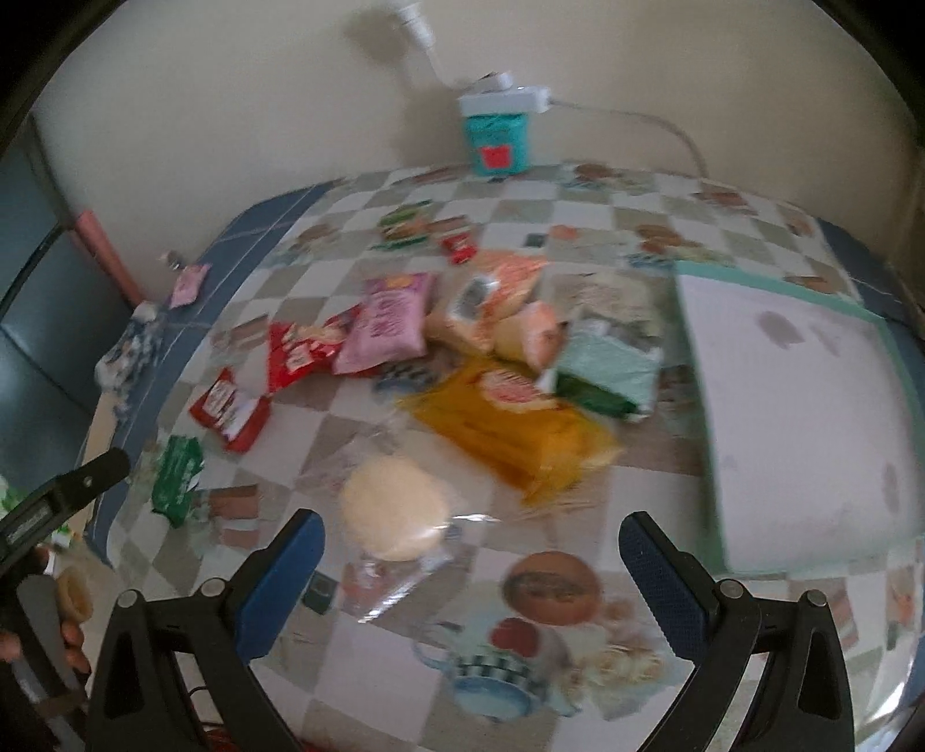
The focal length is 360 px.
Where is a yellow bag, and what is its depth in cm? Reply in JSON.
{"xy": [535, 439], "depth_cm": 17.0}
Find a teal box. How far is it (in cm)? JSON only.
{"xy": [499, 150], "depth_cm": 37.7}
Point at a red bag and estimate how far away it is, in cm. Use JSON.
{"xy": [229, 410], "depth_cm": 23.6}
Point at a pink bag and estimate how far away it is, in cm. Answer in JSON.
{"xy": [387, 332], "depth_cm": 23.0}
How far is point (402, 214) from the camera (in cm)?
34.6
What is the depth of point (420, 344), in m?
0.23
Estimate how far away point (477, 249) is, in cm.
32.2
